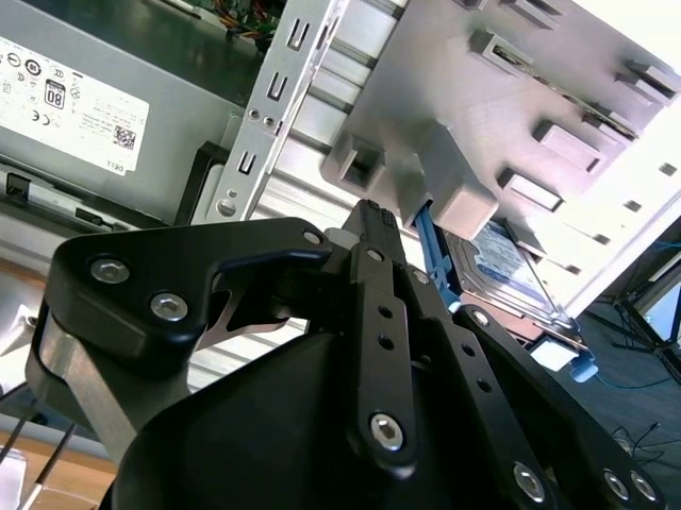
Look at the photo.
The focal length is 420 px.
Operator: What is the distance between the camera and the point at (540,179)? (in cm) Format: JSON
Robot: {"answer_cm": 36.5}
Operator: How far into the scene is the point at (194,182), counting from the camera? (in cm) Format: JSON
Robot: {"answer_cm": 20.3}
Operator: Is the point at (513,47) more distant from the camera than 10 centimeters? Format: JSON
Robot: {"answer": true}
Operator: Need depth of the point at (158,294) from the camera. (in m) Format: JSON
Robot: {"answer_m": 0.076}
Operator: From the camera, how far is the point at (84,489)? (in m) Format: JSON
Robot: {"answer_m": 0.866}
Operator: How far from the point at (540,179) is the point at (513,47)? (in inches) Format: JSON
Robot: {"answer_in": 4.7}
